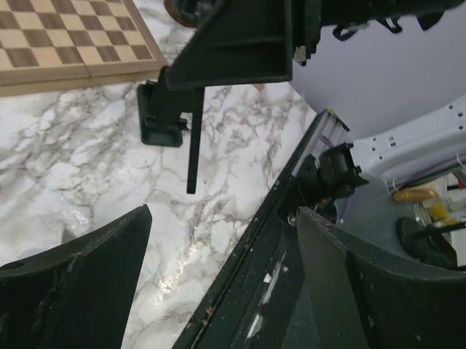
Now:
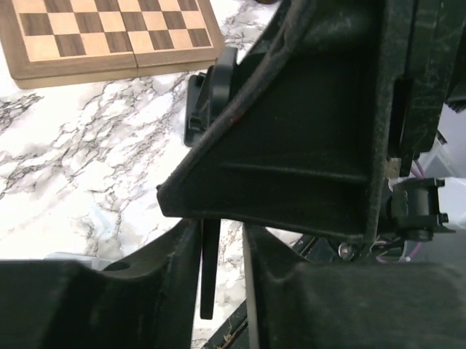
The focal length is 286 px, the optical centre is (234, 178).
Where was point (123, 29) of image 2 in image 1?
[71, 44]
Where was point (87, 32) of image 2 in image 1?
[37, 46]
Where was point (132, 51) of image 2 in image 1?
[83, 63]
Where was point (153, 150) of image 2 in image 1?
[115, 149]
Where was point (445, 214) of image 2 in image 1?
[359, 167]
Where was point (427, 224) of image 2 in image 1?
[348, 177]
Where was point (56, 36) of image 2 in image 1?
[7, 50]
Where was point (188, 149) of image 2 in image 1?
[146, 146]
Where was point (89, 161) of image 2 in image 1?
[53, 163]
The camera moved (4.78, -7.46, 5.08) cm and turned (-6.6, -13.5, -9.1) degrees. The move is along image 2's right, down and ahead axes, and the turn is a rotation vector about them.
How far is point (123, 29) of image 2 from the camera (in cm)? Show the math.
Match in image 1: (71, 44)
Lens distortion: small
Corrected for the turn = (71, 44) rotated by (6.6, 13.5, 9.1) degrees = (168, -3)
Disparity in x = 168 - 123 = 45 px
Pixels from centre = 168 - 234 = -66 px
Depth = (focal length · move right - pixels from centre · move ahead) / disparity = (286 · 4.78 - (-66) · 5.08) / 45 = (1367.08 - (-335.28)) / 45 = 1702.36 / 45 = 37.8 cm
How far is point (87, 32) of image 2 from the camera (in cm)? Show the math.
Match in image 1: (37, 46)
Lens distortion: small
Corrected for the turn = (37, 46) rotated by (6.6, 13.5, 9.1) degrees = (138, -2)
Disparity in x = 138 - 87 = 51 px
Pixels from centre = 138 - 234 = -96 px
Depth = (focal length · move right - pixels from centre · move ahead) / disparity = (286 · 4.78 - (-96) · 5.08) / 51 = (1367.08 - (-487.68)) / 51 = 1854.76 / 51 = 36.4 cm
